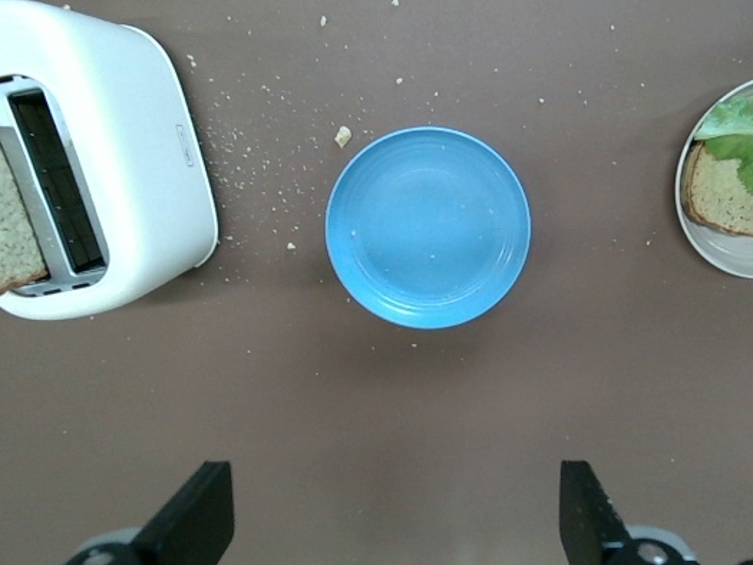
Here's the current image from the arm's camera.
Prompt: Would the toaster get closer to the centre if the camera's view shifted left?
Response: Yes.

Prompt: Is it true that the toaster is anywhere but the left half of the image?
Response: No.

